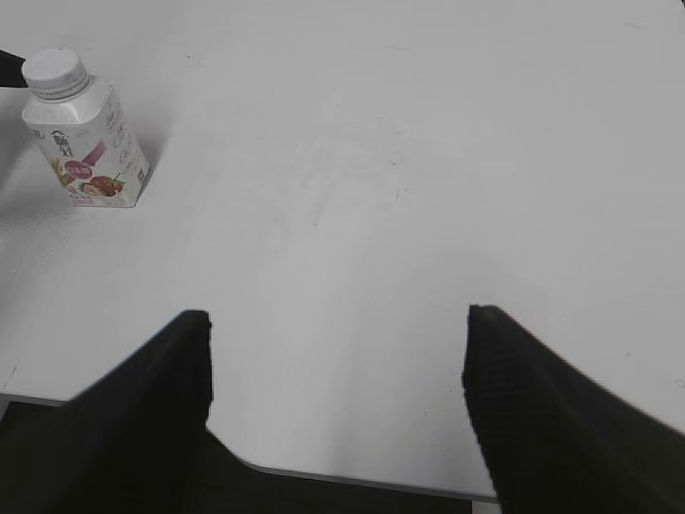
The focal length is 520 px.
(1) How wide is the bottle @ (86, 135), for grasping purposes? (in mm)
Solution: roughly 64 millimetres
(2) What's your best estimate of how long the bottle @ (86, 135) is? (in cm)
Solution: Somewhere around 12.6 centimetres.
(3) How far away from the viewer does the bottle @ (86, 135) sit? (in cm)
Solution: I'd estimate 38.4 centimetres.
